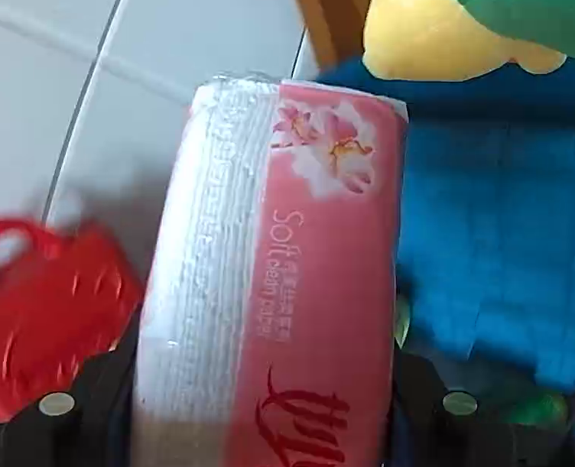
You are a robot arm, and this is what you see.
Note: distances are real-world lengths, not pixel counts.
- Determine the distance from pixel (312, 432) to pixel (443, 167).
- As the crow flies, pixel (312, 432) to pixel (443, 167) is 0.300 meters.
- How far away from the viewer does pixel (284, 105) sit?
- The camera depth at pixel (284, 105) is 0.091 meters.
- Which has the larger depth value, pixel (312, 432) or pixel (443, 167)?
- As for pixel (312, 432) and pixel (443, 167), the farther away is pixel (443, 167).
